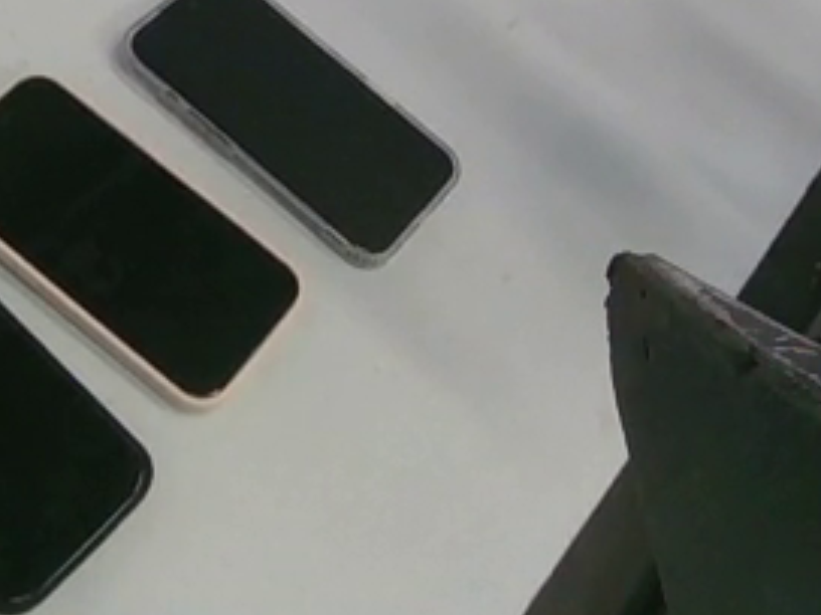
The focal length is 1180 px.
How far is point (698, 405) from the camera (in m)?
0.118
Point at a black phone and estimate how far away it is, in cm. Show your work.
Location: (218, 52)
Opposite edges: (164, 6), (420, 222)
Apparent size = √((420 − 164)² + (222 − 6)²) = 335 px
Physical size ≈ 15.1 cm
Depth = focal length × physical size / apparent size = 1180 × 15.1 / 335 = 53.2 cm
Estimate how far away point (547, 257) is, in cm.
52.5
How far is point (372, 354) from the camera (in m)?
0.479
